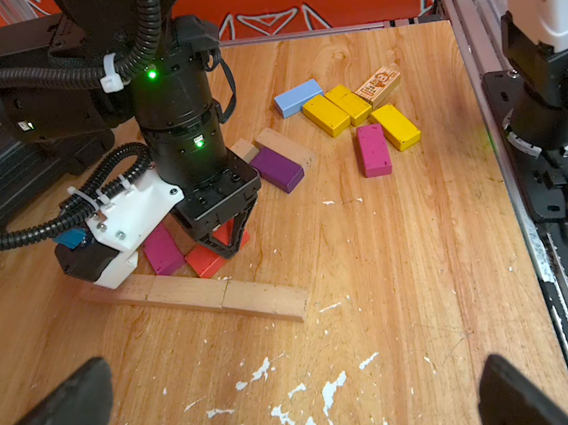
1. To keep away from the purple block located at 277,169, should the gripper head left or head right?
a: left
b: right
b: right
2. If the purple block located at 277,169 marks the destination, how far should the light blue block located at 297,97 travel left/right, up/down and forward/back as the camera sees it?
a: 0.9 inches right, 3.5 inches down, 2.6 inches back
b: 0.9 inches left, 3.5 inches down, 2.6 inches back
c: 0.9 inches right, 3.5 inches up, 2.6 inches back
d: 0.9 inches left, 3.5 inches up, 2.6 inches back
b: 0.9 inches left, 3.5 inches down, 2.6 inches back
